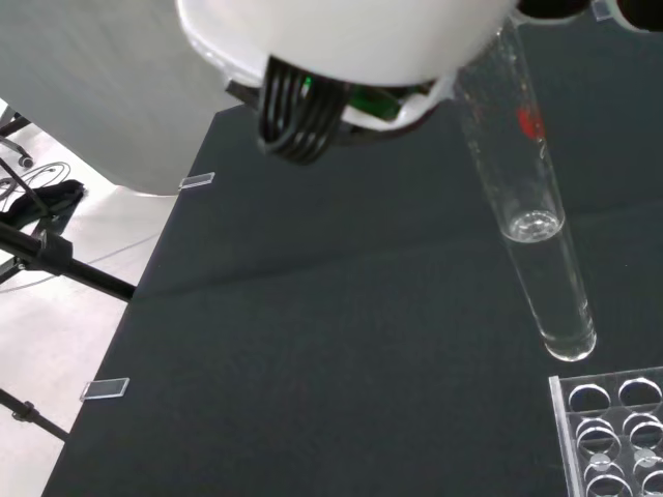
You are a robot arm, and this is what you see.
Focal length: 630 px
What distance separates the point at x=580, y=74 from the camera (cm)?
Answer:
64.0
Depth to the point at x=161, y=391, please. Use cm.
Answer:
54.3
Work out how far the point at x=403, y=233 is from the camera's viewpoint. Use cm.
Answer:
57.1
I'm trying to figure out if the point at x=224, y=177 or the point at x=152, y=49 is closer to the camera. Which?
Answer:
point at x=224, y=177
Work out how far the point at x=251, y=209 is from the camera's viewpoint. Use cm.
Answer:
68.4
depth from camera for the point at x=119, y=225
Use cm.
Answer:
214.3
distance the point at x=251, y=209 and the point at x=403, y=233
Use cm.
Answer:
19.2
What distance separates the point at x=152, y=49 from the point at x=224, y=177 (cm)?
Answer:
95.2
